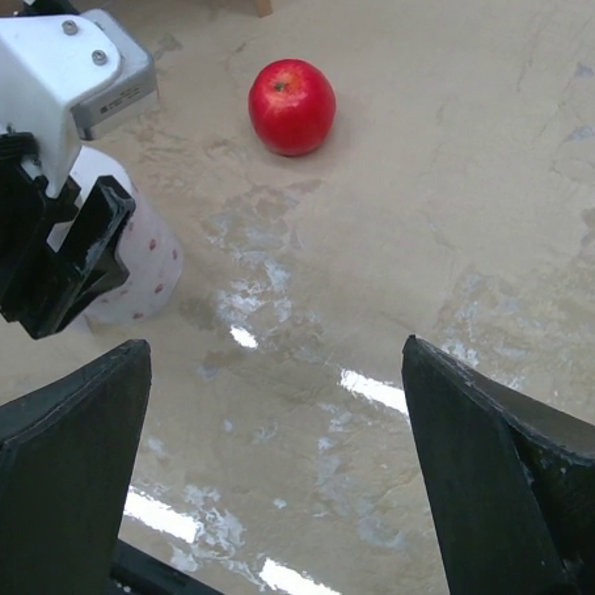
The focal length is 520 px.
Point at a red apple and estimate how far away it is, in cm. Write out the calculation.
Pixel: (290, 97)
Edge pixels: (292, 59), (292, 155)
Span in pixels = 155 − 59 = 96 px
Real span ≈ 7.9 cm
Depth = focal length × real span ÷ span in pixels = 520 × 7.9 ÷ 96 = 42.8 cm
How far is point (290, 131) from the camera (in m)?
0.439
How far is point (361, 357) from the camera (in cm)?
40.9
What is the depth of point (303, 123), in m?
0.434
